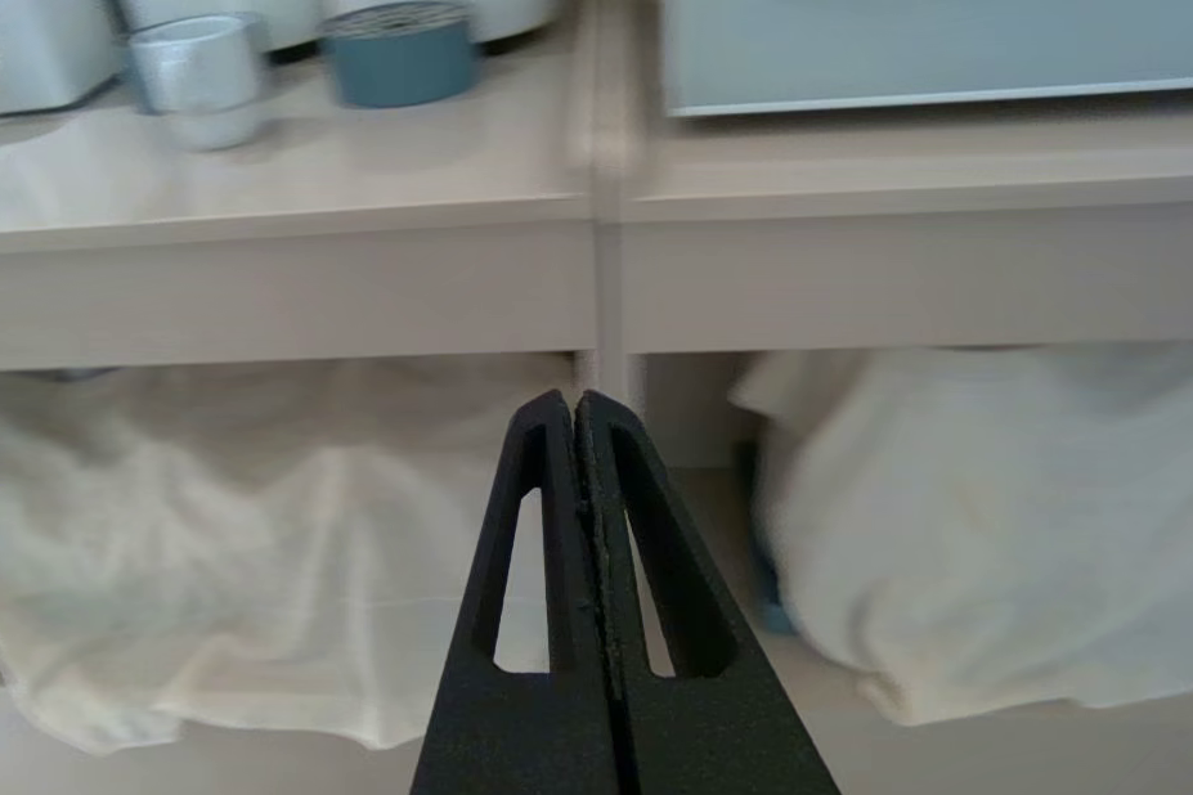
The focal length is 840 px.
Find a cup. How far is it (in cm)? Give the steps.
Position in the image: (201, 81)
Edges: (145, 95), (267, 71)
Apparent span = sqrt((267 - 145)**2 + (95 - 71)**2) = 124 px
Real span ~ 8.4 cm
Depth = focal length * real span / apparent span = 840 * 8.4 / 124 = 56.9 cm
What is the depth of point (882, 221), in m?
0.45
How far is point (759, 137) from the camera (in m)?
0.50
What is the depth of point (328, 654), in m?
0.80
